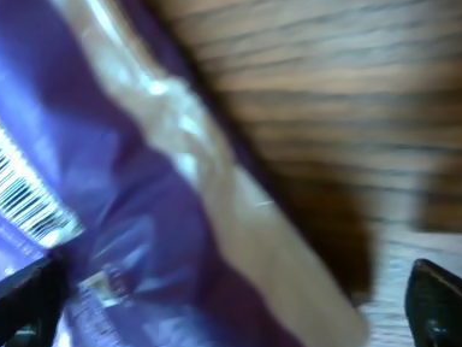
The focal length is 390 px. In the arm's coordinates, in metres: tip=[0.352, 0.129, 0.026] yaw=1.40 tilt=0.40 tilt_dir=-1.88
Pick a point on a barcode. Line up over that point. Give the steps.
Barcode: at (11, 188)
Going straight down, the gripper lands at: (231, 280)
Offset right in the image ≈ -0.049 m
Offset up in the image ≈ 0.023 m
Image right, in the arm's axes = (cos(yaw), sin(yaw)) = (cos(1.40), sin(1.40)) = (0.170, 0.985)
Image up, in the arm's axes = (-sin(yaw), cos(yaw)) = (-0.985, 0.170)
Move = offset right × image right + offset up × image up = -0.049 × (0.170, 0.985) + 0.023 × (-0.985, 0.170) = (-0.031, -0.044) m
Goal = tip + move = (0.352, 0.129) + (-0.031, -0.044) = (0.321, 0.085) m
Length of the move = √((-0.031)² + (-0.044)²) = 0.054 m
Already lined up (within 0.02 m)? 0.054 ≥ 0.02, so no
